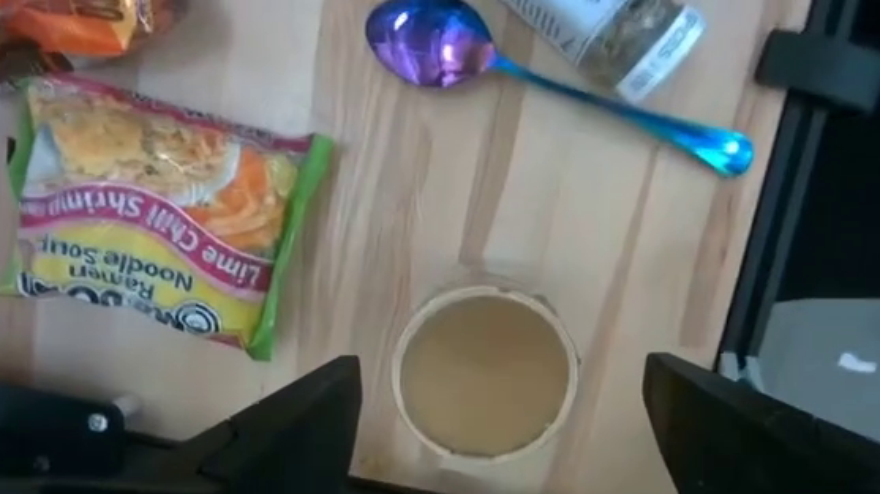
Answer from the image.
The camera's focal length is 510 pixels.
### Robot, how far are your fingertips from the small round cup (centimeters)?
5.2

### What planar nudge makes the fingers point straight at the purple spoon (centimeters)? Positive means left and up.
[2.7, 8.4]

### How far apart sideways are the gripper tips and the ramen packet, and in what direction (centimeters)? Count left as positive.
14.6

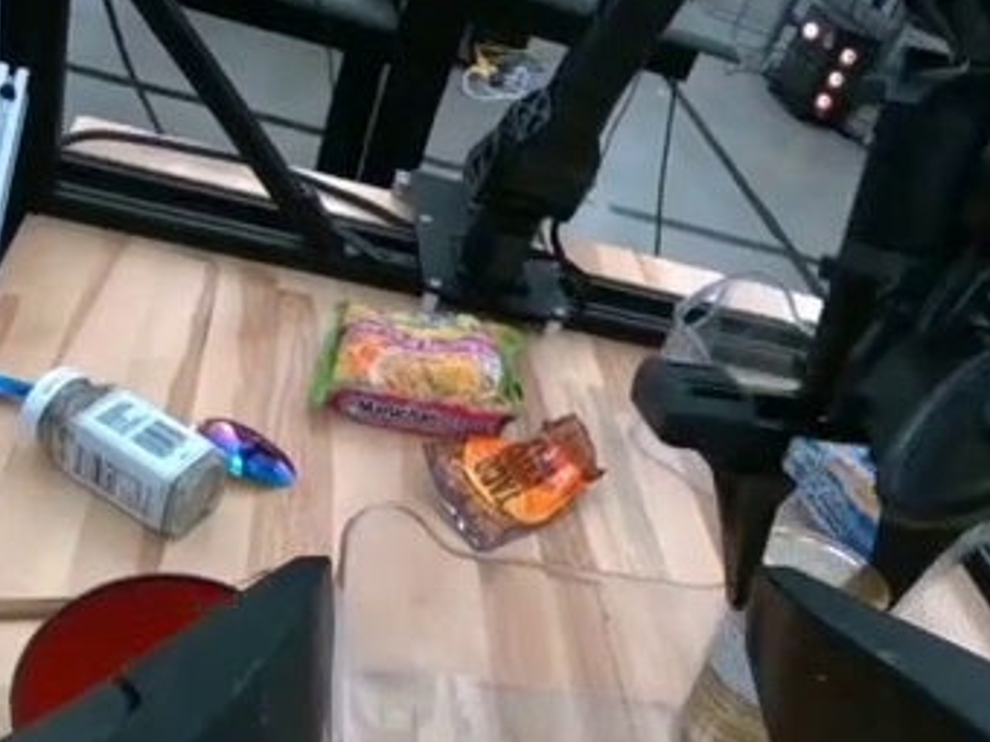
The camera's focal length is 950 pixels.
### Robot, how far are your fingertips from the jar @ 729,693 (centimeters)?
32.7

